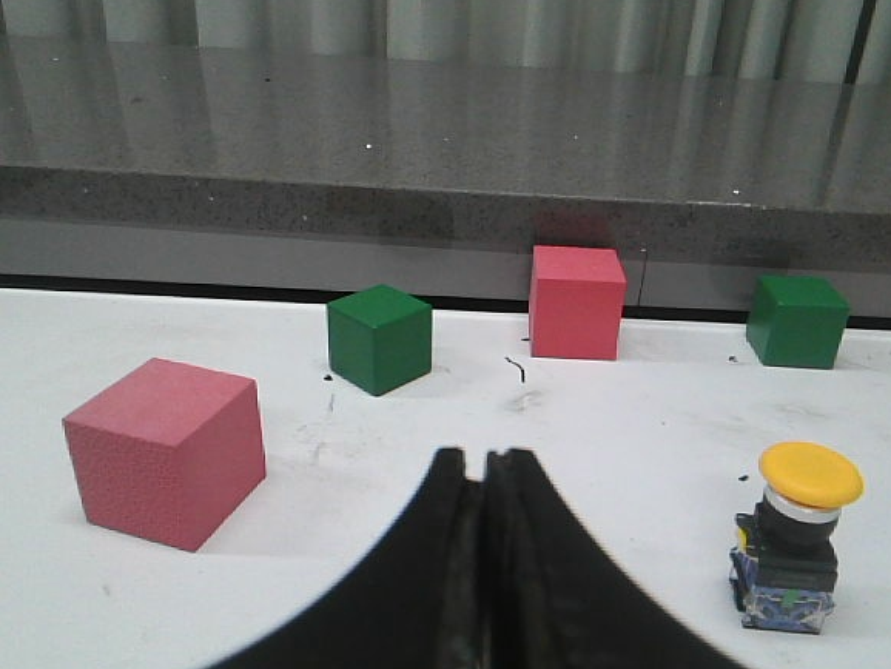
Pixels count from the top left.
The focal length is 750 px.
width across the green cube near [379, 327] (cm) = 6.3
